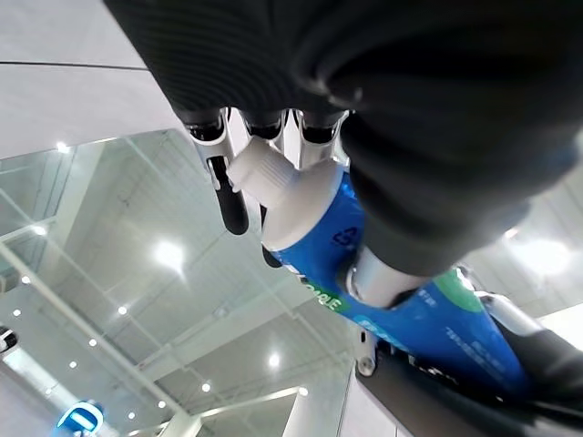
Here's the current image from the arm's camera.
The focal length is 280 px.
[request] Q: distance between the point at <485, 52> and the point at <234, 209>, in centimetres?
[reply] It's about 13.9 cm.
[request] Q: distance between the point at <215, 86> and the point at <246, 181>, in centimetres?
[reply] It's about 4.3 cm.
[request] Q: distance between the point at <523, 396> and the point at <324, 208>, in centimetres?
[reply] It's about 11.0 cm.
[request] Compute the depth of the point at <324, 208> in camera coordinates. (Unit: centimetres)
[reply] 10.7 cm, roughly.
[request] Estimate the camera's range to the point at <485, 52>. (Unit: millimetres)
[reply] Roughly 40 mm.
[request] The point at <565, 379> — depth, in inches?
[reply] Depth: 4.2 in.
